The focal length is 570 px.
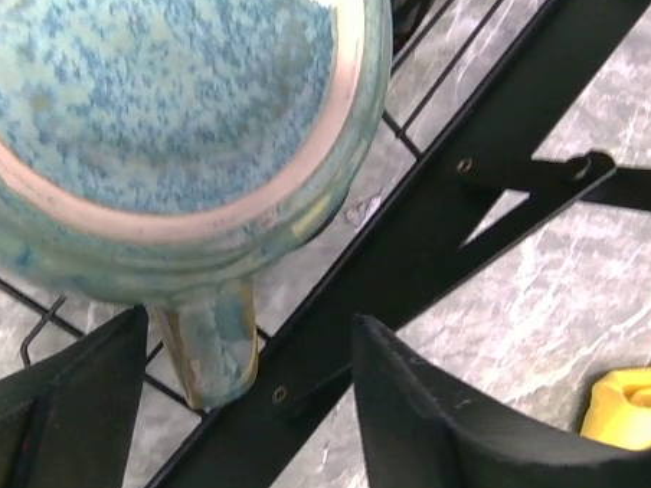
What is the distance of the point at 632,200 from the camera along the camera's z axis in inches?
5.36

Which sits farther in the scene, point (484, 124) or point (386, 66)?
point (484, 124)

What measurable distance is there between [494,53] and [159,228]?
0.676ft

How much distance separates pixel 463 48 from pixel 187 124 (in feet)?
0.607

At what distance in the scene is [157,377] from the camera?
21.1cm

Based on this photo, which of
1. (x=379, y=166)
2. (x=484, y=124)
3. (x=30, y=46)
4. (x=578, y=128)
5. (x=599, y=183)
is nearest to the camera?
(x=30, y=46)

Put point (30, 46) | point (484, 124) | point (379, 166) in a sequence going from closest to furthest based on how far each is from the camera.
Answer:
point (30, 46) < point (484, 124) < point (379, 166)

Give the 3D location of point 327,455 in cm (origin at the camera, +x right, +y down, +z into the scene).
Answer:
(0.1, 9.6, 25.4)

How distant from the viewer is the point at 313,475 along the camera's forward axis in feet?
0.830

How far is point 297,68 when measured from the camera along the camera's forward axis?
3.81 inches

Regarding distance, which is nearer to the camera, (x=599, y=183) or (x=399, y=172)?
(x=599, y=183)

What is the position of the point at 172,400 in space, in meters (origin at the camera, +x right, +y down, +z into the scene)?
(-0.060, 0.062, 0.216)

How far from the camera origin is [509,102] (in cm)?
20.5

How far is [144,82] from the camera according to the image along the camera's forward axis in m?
0.087

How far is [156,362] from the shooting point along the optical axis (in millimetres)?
209

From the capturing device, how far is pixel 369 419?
5.02 inches

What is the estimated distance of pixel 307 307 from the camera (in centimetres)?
20.0

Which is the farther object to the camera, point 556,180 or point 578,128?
point 578,128

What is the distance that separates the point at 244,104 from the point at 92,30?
2.6cm

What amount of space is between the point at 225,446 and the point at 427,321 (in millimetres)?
123

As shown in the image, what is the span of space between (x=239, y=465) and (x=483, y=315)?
0.497 ft

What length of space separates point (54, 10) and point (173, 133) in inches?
0.97

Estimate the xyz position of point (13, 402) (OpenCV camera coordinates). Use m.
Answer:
(-0.048, 0.024, 0.081)
